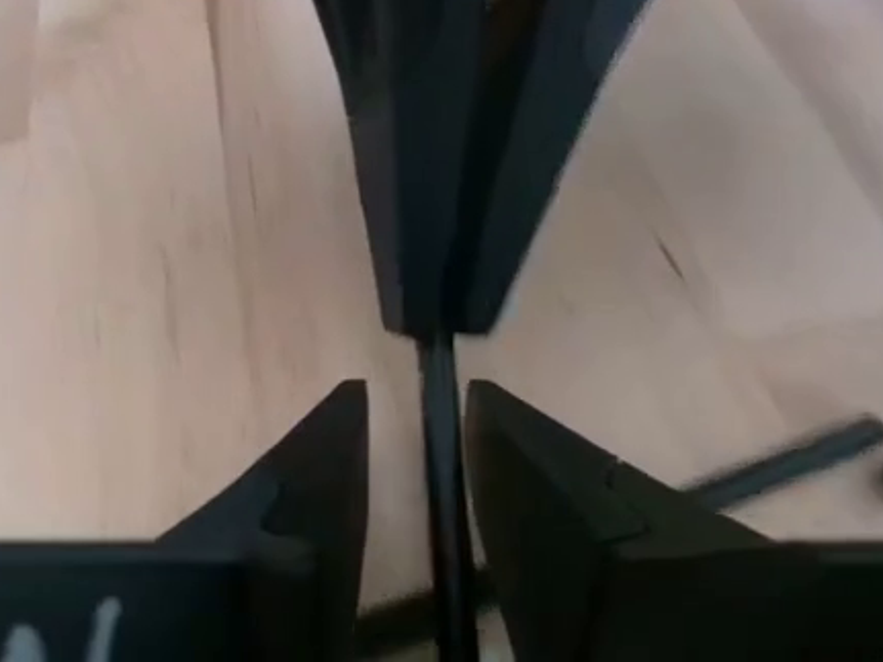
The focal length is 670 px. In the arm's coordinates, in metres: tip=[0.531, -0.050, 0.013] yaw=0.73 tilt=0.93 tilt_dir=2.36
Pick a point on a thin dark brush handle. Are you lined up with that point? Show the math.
Thin dark brush handle: pixel (431, 462)
Spot straight below the gripper: (421, 415)
Error right in the image ≈ 0.001 m
Error up in the image ≈ -0.006 m
Image right, in the arm's axes = (cos(yaw), sin(yaw)) = (cos(0.73), sin(0.73)) = (0.745, 0.667)
Image up, in the arm's axes = (-sin(yaw), cos(yaw)) = (-0.667, 0.745)
Move = error right × image right + error up × image up = 0.001 × (0.745, 0.667) + (-0.006) × (-0.667, 0.745) = (0.005, -0.004) m
Target = tip + move = (0.531, -0.050) + (0.005, -0.004) = (0.536, -0.054) m
Length of the move = √(0.005² + (-0.004)²) = 0.006 m
Lined up (within 0.02 m)? 0.006 < 0.02, so yes
